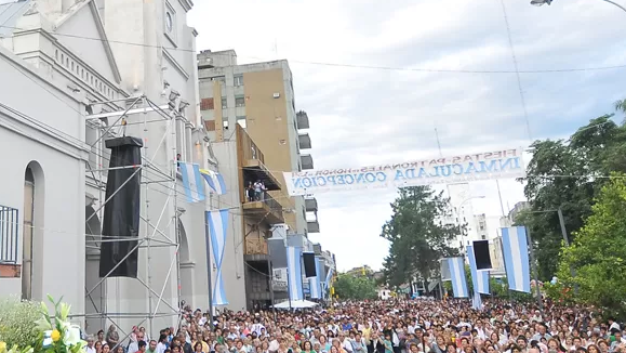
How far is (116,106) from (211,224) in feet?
17.0

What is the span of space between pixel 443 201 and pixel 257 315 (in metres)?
50.8

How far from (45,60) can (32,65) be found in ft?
5.86

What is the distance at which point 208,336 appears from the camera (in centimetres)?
1704

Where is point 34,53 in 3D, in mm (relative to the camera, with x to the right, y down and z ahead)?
(-7507, -3291, 15836)

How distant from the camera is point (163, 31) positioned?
25.4 metres

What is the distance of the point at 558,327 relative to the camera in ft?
57.3

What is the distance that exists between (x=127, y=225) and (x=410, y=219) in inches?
2372

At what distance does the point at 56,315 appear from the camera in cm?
400

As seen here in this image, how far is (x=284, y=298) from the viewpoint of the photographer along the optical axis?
44494mm

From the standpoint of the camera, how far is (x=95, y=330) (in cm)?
1874

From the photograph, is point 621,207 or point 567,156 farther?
point 567,156

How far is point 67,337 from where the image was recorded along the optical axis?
12.8ft

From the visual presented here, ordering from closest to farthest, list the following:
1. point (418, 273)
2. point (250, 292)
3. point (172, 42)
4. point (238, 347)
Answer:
point (238, 347) → point (172, 42) → point (250, 292) → point (418, 273)

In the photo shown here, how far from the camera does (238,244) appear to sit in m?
35.2

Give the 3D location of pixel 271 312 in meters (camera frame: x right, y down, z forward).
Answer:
(-2.32, 7.64, 32.73)

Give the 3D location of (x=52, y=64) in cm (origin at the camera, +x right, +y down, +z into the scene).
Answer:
(-728, -311, 1643)

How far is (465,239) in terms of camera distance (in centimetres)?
6985

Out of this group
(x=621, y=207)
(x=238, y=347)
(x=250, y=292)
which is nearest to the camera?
(x=238, y=347)

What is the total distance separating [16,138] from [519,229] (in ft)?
54.0

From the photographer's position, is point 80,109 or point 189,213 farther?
point 189,213

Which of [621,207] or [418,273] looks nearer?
[621,207]

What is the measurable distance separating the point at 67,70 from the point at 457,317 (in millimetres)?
17252
